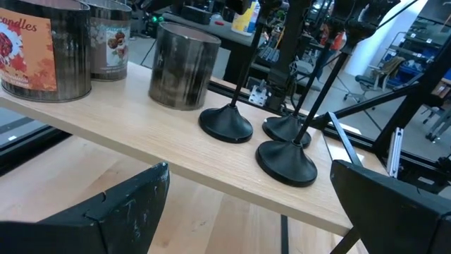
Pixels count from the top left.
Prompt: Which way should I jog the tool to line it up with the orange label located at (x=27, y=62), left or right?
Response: left

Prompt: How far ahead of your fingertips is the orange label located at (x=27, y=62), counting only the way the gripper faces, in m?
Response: 0.107

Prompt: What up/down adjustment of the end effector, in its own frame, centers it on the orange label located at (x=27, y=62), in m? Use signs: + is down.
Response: -0.043

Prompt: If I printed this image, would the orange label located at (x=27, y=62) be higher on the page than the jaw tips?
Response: yes

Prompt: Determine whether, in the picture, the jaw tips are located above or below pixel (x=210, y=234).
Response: above

